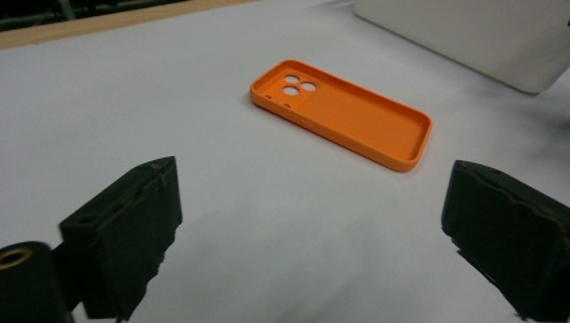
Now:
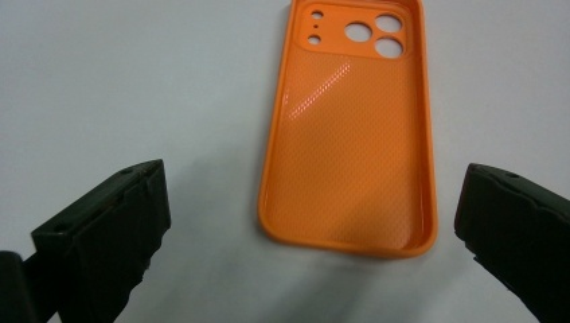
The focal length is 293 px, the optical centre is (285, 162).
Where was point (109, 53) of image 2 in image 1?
[139, 112]
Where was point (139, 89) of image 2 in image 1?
[155, 135]
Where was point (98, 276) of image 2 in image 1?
on the gripper
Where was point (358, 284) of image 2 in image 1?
[295, 272]
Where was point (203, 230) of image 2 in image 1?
[186, 227]
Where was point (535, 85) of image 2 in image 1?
[431, 157]
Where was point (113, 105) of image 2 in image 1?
[135, 143]
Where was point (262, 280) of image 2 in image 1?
[224, 263]
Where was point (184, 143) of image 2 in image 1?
[182, 171]
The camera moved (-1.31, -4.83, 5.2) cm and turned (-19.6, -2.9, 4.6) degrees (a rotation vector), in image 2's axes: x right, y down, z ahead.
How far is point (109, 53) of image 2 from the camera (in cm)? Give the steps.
Match in image 1: (139, 112)
Lens distortion: small
Corrected for the turn = (139, 112) rotated by (19.6, 2.9, -4.6) degrees = (133, 14)
Parallax in y = 14 - 53 = -39 px
Pixels from centre = 14 - 162 = -148 px
Depth = (focal length × move down - pixels from centre × move ahead) / parallax = (293 × (-4.83) - (-148) × 5.2) / (-39) = (-1415.19 - (-769.6)) / (-39) = -645.59 / (-39) = 16.6 cm
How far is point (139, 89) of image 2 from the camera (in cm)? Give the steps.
Match in image 1: (155, 135)
Lens distortion: small
Corrected for the turn = (155, 135) rotated by (19.6, 2.9, -4.6) degrees = (156, 39)
Parallax in y = 39 - 89 = -50 px
Pixels from centre = 39 - 162 = -123 px
Depth = (focal length × move down - pixels from centre × move ahead) / parallax = (293 × (-4.83) - (-123) × 5.2) / (-50) = (-1415.19 - (-639.6)) / (-50) = -775.59 / (-50) = 15.5 cm
